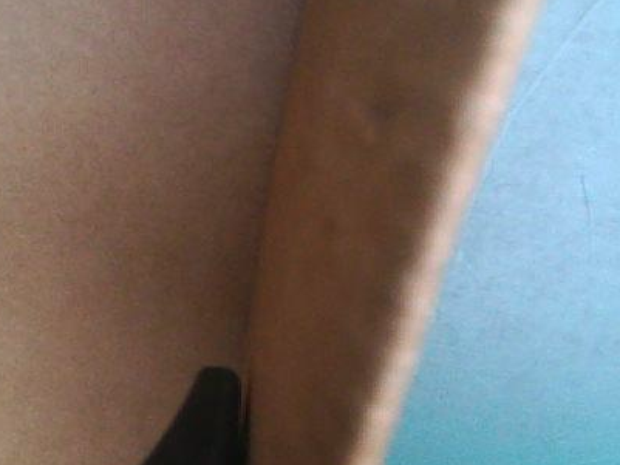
Q: Need depth of point x=602, y=255 from the camera. [m] Use a full sentence.
A: From where the picture was taken, point x=602, y=255 is about 0.201 meters away.
Q: For the log: distance between point x=127, y=462 and point x=147, y=90? [m] Use a full sentence.
A: Between point x=127, y=462 and point x=147, y=90, the distance is 0.095 meters.
Q: As seen in the photo, which lies farther from the camera: point x=127, y=462 or point x=177, y=425? Use a full sentence.
A: Checking point x=127, y=462 against point x=177, y=425, the farther from the camera turns out to be point x=127, y=462.
Q: Tell me the distance between point x=497, y=386 and point x=602, y=255. [m] Use a full sentence.
A: Point x=497, y=386 and point x=602, y=255 are 0.043 meters apart.
Q: Can you tell how far point x=152, y=33 is from the camera? [m] Use a full sentence.
A: The camera sees point x=152, y=33 at a depth of 0.176 meters.
